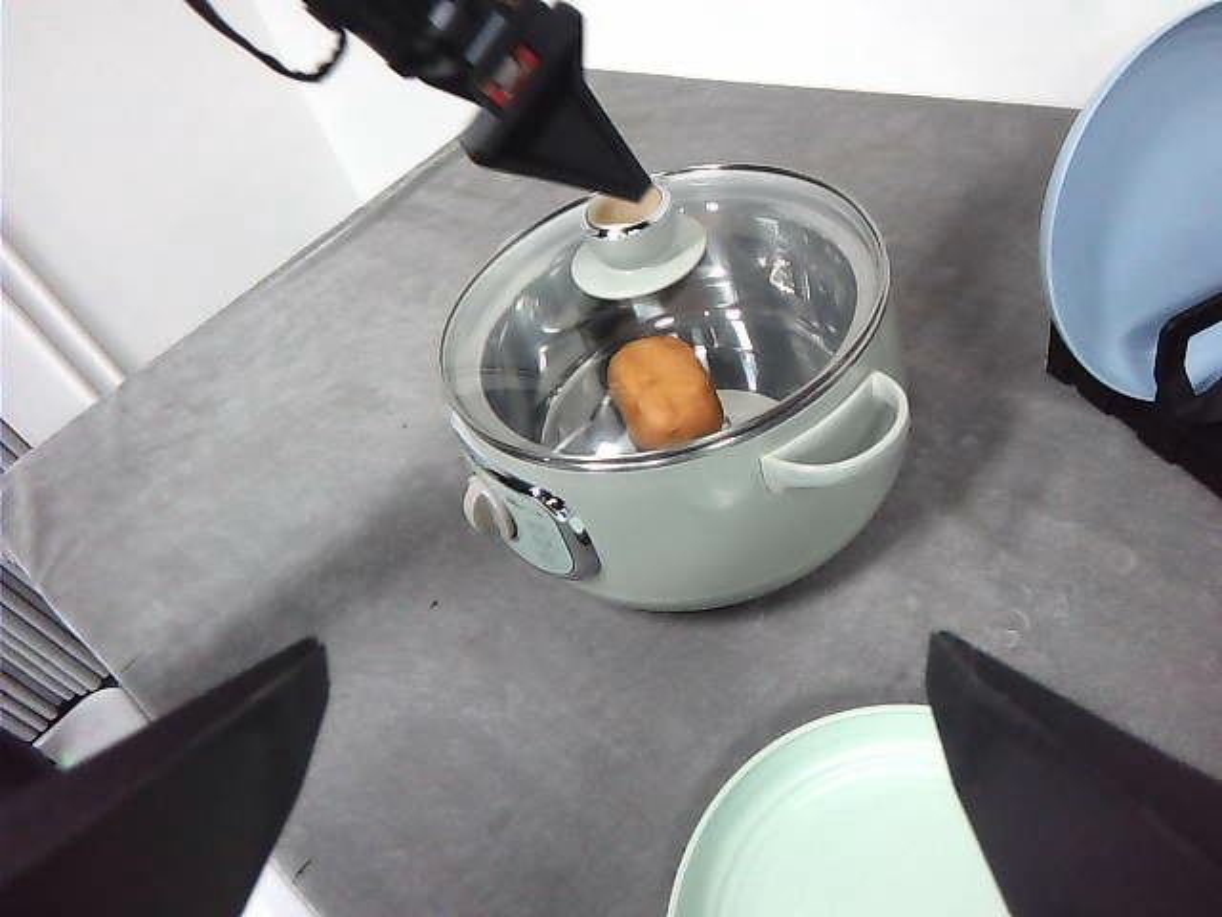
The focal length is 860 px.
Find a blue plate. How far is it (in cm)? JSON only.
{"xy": [1131, 234], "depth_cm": 45.5}
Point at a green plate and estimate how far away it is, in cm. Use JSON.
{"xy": [842, 822], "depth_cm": 37.8}
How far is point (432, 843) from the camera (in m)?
0.430
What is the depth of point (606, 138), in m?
0.384
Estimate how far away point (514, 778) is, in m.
0.441
